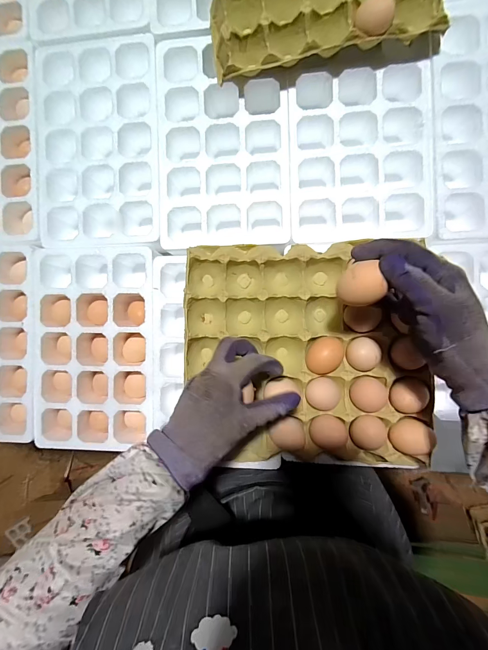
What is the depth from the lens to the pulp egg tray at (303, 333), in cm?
39.4
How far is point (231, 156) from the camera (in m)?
0.431
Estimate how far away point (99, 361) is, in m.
0.453
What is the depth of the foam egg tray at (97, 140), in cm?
47.9
